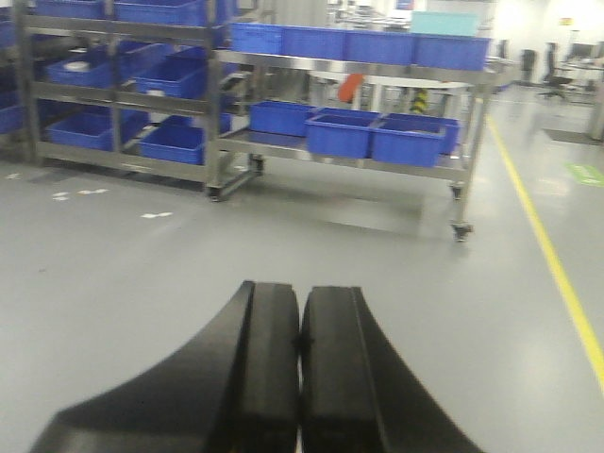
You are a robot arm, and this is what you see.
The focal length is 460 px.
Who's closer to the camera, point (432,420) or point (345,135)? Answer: point (432,420)
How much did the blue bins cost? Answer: I can't tell what the blue bins cost from the photo.
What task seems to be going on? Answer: Possibly moving through a storage area; no handling is visible.
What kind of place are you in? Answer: I seem to be in a warehouse or factory space with a smooth grey floor.
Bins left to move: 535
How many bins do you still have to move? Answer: I still have 535 bins to move.
